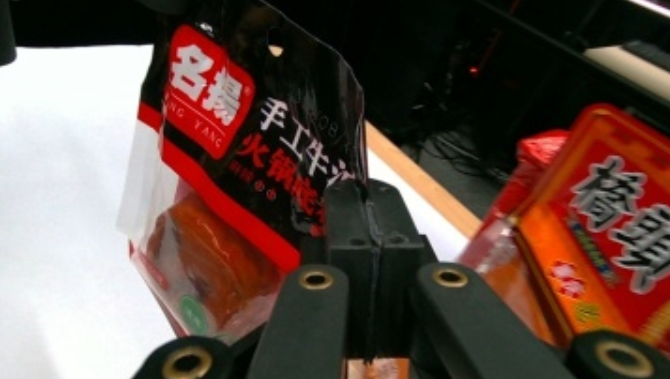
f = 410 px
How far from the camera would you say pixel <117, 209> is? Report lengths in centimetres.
About 34.8 cm.
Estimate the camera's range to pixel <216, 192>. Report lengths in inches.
About 5.7 in.
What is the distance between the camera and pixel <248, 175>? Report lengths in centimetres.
About 13.4 cm.
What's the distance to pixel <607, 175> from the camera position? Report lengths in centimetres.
About 20.4 cm.
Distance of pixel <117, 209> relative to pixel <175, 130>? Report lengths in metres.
About 0.242 m.
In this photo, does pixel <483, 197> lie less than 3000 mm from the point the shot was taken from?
Yes.
